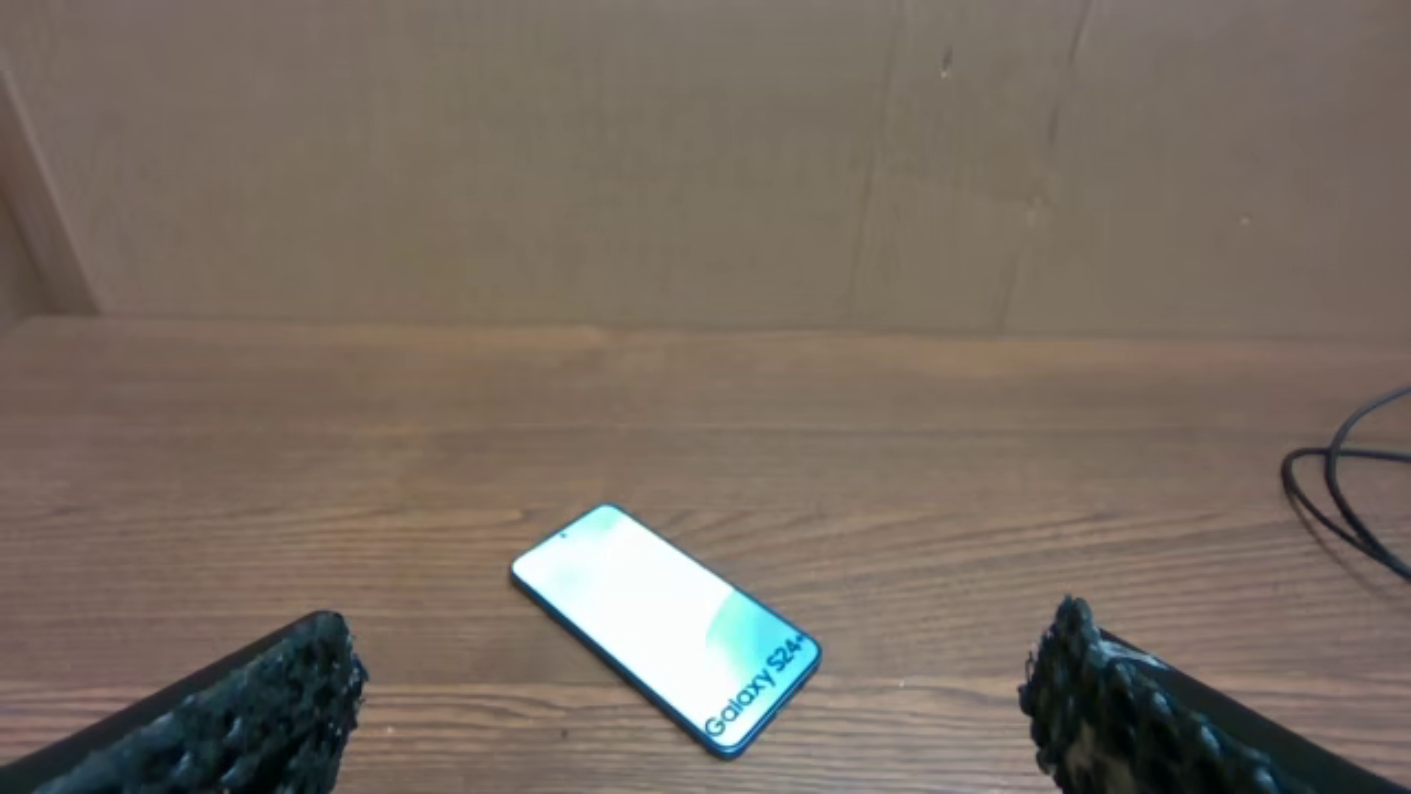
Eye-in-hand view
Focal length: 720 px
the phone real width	7.0cm
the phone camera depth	33.5cm
